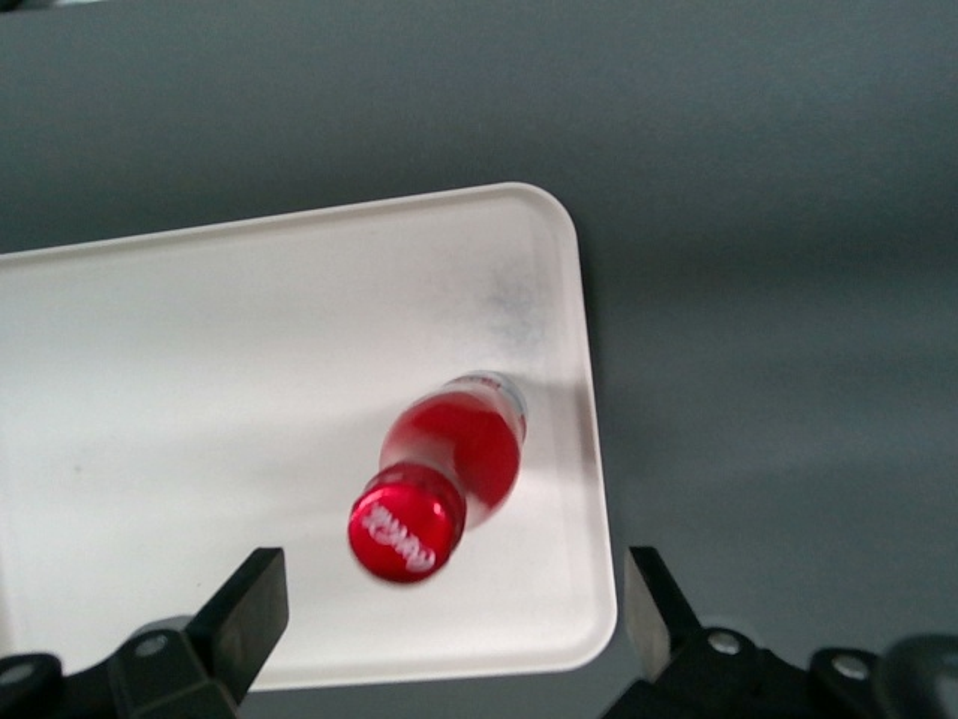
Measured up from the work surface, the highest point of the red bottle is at 18.6 cm.
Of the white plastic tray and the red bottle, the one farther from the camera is the white plastic tray.
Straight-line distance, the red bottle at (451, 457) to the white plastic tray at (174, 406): 23.2 cm.
